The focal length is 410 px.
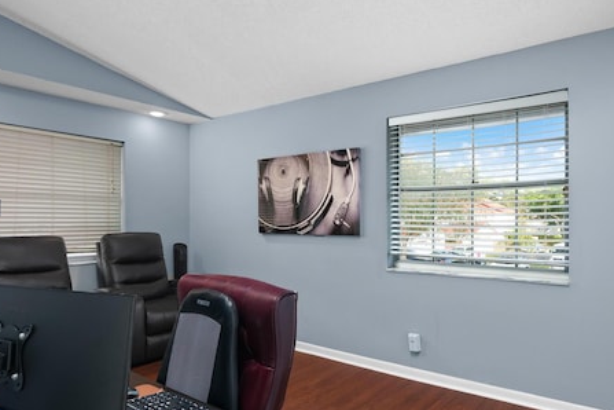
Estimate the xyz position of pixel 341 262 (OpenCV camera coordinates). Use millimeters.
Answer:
(313, 511, 3644)

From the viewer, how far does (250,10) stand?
2.76 m

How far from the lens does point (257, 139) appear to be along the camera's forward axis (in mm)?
4326

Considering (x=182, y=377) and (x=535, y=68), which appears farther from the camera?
(x=535, y=68)

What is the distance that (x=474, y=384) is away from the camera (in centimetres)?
284

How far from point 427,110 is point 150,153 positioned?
3.08 metres

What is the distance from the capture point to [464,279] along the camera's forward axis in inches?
115

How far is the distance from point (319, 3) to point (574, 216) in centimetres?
208

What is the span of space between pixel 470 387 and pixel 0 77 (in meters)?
4.36

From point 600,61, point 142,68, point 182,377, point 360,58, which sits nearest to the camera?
point 182,377

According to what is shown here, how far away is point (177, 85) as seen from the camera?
4030mm

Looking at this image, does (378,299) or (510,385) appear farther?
(378,299)

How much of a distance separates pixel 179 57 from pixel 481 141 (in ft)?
8.17

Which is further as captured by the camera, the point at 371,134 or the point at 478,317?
the point at 371,134

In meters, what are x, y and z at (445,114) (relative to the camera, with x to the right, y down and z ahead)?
(1.06, -0.68, 3.11)

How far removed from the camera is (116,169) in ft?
14.8

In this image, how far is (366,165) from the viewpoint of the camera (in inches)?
138

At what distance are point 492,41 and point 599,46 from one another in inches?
24.4

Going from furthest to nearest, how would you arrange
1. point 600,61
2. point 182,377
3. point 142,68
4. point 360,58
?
point 142,68
point 360,58
point 600,61
point 182,377

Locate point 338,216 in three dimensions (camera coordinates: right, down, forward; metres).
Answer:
(0.29, 0.11, 3.62)

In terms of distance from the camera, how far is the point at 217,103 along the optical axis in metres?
4.34

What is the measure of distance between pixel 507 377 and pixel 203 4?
10.5ft

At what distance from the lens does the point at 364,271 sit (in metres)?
3.49
